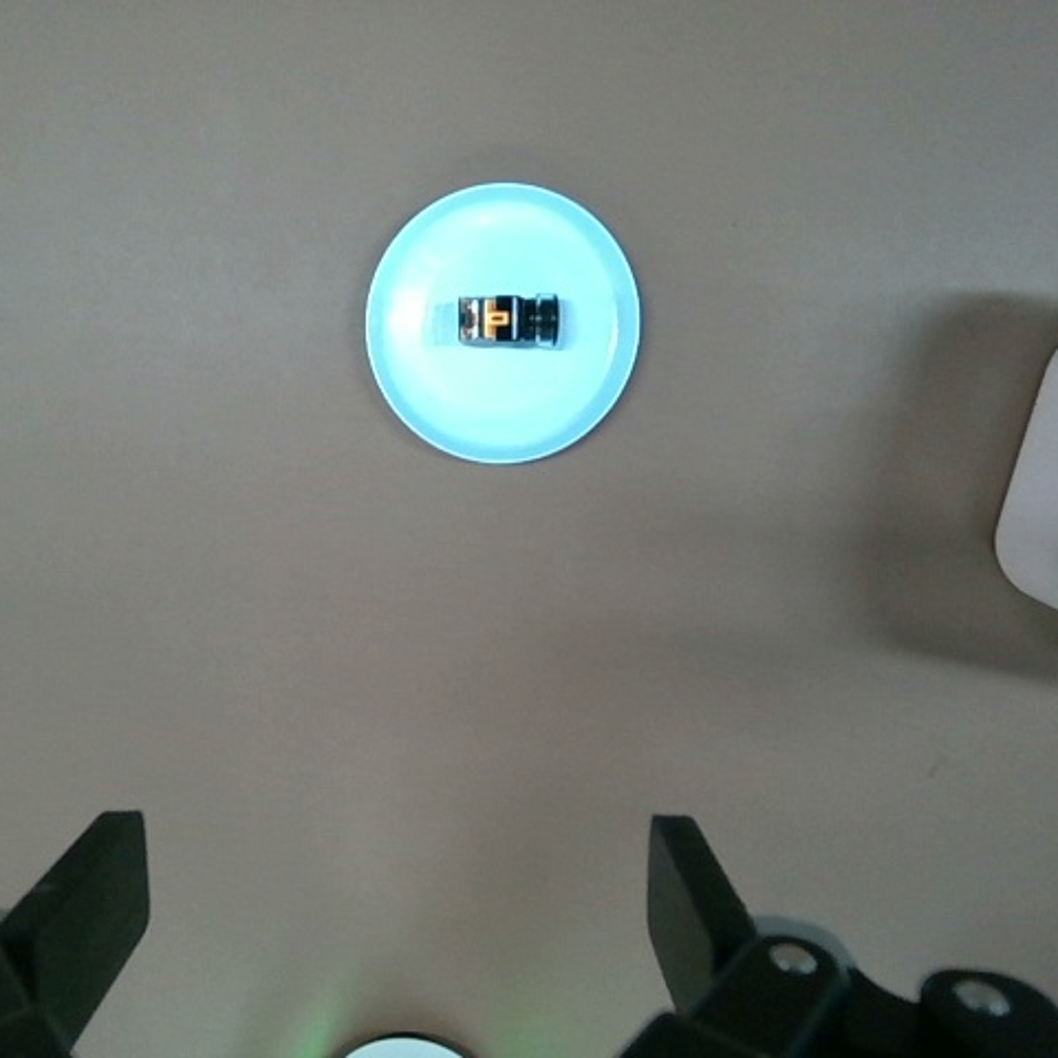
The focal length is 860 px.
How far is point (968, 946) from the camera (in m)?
0.653
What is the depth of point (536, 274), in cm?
58.0
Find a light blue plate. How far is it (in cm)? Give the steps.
Pixel: (505, 402)
Endpoints: (503, 184), (503, 461)
Size in the image = 461 − 184 = 277 px
Actual size ≈ 18.5 cm
Distance from the camera = focal length × actual size ÷ size in the image = 860 × 18.5 ÷ 277 = 57.4 cm
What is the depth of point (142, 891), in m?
0.152
